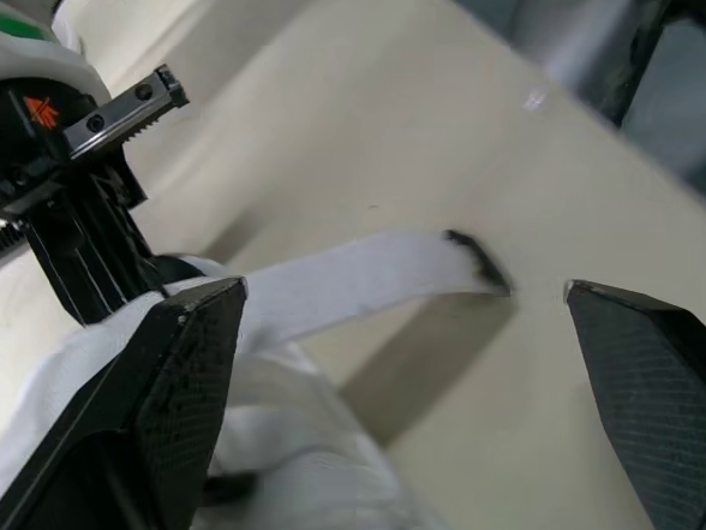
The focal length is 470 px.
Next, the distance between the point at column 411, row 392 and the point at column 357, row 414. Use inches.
0.8 inches
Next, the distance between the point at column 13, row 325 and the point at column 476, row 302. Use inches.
9.4 inches
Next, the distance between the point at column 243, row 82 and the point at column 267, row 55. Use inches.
0.7 inches
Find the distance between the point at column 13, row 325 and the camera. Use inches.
9.7 inches
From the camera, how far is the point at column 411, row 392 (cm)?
15.2 centimeters
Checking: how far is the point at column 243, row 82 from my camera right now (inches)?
9.0 inches
